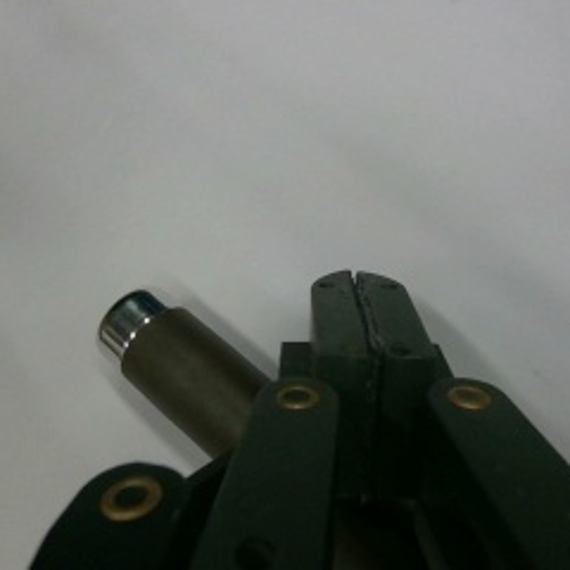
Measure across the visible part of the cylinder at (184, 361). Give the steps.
Actual span ≈ 1.6 cm
Edge pixels: (152, 402), (212, 327)
Span in the image = √((212 − 152)² + (402 − 327)²) = 96 px
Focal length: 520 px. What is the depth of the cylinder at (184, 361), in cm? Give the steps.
Distance from the camera = focal length × actual span / span in the image = 520 × 1.6 / 96 = 8.7 cm
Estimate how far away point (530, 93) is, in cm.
13.3
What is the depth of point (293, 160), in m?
0.135
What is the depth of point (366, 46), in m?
0.147
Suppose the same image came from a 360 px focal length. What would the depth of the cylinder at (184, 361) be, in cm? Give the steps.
Distance from the camera = focal length × actual span / span in the image = 360 × 1.6 / 96 = 6.0 cm
